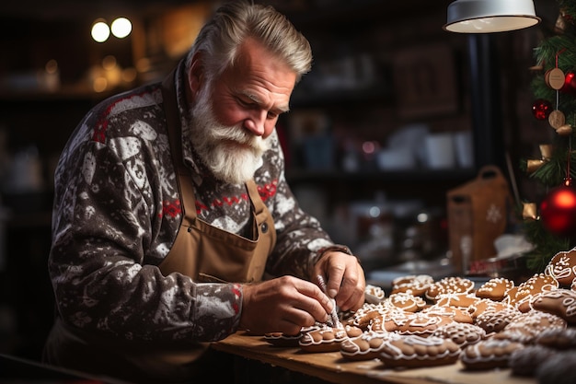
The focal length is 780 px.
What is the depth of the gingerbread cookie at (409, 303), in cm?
235.7
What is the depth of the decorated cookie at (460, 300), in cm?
228.5
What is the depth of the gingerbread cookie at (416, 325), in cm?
203.3
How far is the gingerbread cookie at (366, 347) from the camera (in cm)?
186.7
